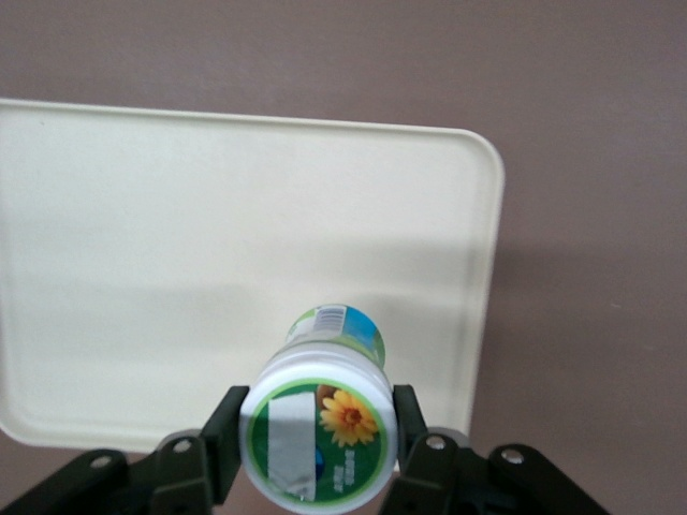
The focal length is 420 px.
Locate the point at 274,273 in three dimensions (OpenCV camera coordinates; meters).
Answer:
(-0.056, 0.011, 0.315)

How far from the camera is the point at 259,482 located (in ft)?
0.44

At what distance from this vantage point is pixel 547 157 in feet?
0.97

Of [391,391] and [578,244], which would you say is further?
[578,244]

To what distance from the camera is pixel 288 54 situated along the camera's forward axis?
0.28 meters

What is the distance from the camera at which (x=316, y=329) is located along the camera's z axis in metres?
0.17

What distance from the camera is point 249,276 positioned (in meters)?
0.32

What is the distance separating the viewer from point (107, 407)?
340 mm

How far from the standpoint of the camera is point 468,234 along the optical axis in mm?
307

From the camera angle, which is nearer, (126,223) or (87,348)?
(126,223)

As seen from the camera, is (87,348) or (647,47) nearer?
(647,47)

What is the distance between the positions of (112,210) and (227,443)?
0.826 ft

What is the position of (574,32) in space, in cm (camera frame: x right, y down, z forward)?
(15.4, -15.4, 27.9)

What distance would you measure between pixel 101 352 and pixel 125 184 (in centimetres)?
13.8

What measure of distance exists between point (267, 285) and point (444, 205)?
0.479ft

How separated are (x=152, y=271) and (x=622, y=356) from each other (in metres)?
0.38

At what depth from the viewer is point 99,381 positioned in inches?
13.20

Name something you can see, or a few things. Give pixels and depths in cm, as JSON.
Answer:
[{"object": "green gum", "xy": [318, 424], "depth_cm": 13.2}, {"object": "tray", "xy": [161, 247], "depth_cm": 31.2}]
